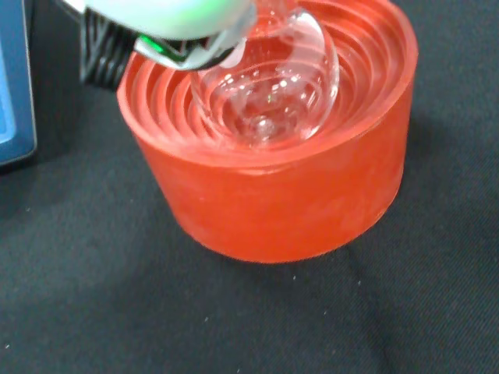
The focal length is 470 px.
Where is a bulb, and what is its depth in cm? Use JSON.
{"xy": [269, 97], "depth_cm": 15.1}
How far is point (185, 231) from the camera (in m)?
0.174
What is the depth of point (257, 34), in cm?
14.6
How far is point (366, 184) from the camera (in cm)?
14.5
